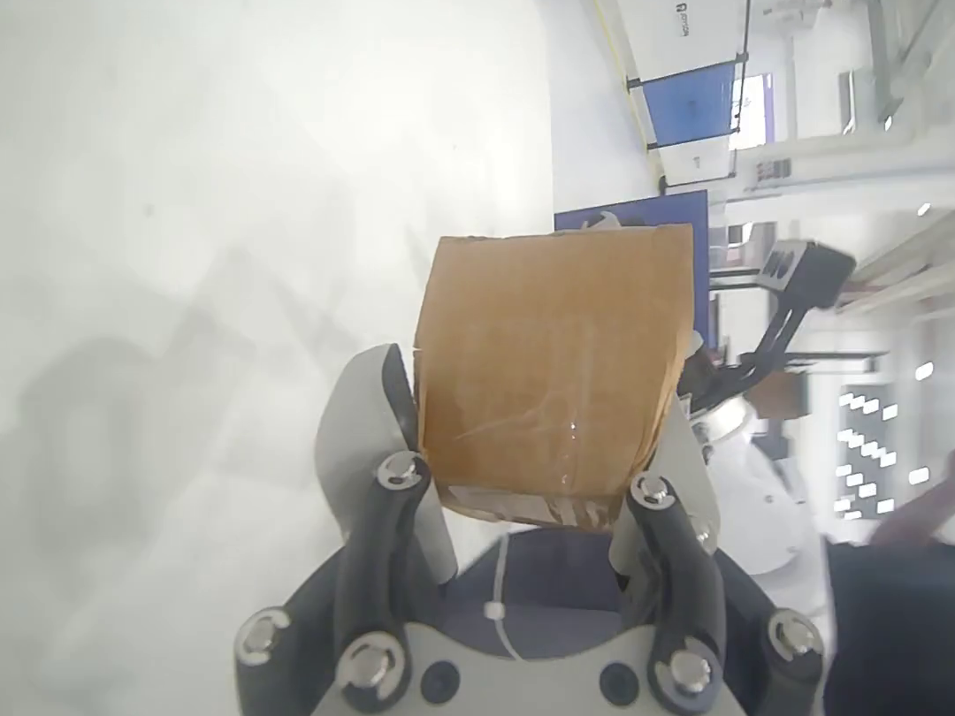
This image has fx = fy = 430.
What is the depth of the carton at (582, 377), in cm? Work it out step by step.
True size ≈ 7.1 cm
Edges: (414, 377), (678, 377)
Apparent size = 678 − 414 = 264 px
Distance = focal length × true size / apparent size = 430 × 7.1 / 264 = 11.6 cm
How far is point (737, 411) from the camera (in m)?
0.30
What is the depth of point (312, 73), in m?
0.21
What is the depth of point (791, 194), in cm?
506.1
